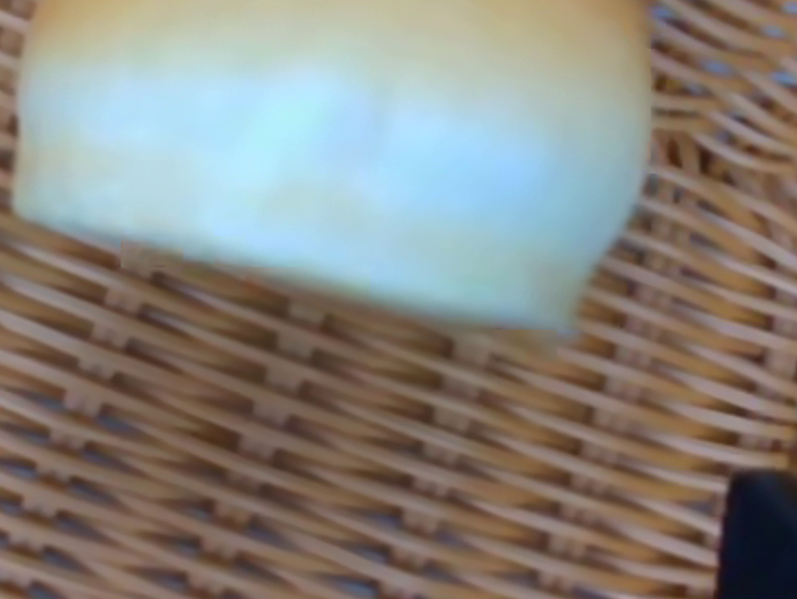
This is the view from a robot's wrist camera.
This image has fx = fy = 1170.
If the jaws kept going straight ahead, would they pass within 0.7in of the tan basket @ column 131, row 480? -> No.
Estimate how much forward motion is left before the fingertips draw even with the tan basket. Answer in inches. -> 1.6in.
